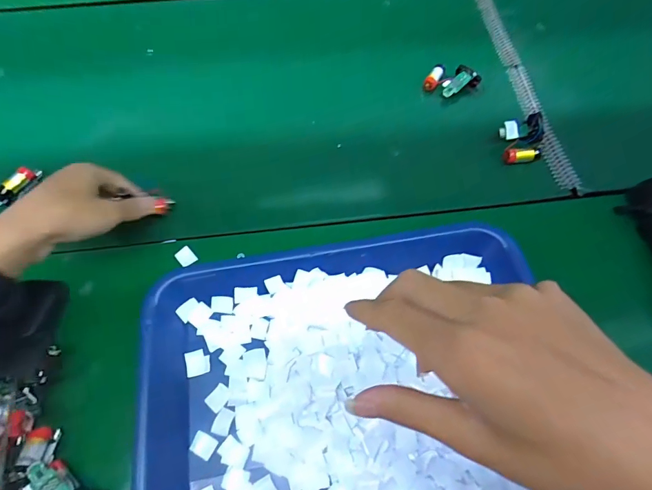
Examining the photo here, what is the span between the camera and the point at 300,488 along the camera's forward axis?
0.951 feet

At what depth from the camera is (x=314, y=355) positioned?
12.82 inches

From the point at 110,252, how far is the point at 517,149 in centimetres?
44.2

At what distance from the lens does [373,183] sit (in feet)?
1.822

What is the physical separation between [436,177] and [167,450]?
0.414 meters

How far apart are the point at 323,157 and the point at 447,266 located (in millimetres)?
287

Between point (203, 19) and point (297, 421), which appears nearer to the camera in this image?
point (297, 421)

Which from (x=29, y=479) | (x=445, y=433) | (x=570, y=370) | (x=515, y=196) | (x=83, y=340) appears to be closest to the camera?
(x=570, y=370)

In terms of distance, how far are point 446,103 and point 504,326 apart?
0.394 metres

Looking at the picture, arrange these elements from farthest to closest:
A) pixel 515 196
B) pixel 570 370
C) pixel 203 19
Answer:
pixel 203 19 → pixel 515 196 → pixel 570 370

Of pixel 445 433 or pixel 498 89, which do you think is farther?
pixel 498 89

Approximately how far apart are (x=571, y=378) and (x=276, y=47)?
0.580 metres

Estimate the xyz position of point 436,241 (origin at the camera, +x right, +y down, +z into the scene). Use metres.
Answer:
(0.106, -0.003, 0.368)

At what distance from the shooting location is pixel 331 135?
22.59 inches

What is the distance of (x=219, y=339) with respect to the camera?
343 millimetres

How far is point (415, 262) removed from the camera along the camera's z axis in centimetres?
36.8

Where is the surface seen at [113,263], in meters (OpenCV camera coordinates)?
(-0.213, 0.018, 0.384)

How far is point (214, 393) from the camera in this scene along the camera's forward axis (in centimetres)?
32.1

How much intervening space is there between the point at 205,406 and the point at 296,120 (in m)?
0.422

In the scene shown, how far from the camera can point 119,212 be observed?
0.338 m

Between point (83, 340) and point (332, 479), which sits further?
point (83, 340)

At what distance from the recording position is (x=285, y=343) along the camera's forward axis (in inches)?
13.15

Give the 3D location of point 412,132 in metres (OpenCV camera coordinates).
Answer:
(0.116, -0.150, 0.514)
